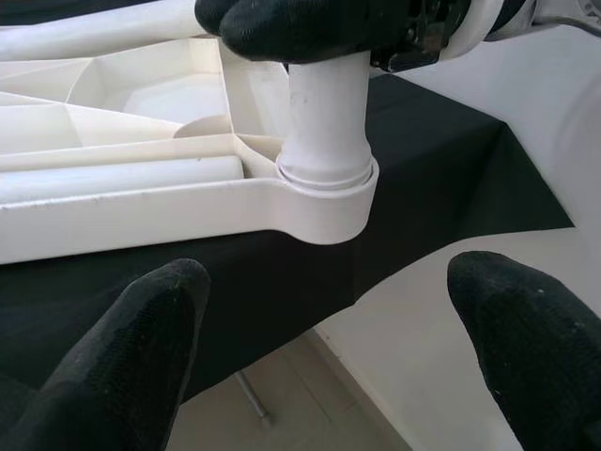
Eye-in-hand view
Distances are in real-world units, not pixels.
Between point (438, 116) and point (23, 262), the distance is 35.8 centimetres.
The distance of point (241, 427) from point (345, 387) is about 24.4 centimetres.
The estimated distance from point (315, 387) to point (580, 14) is 84.9 centimetres.
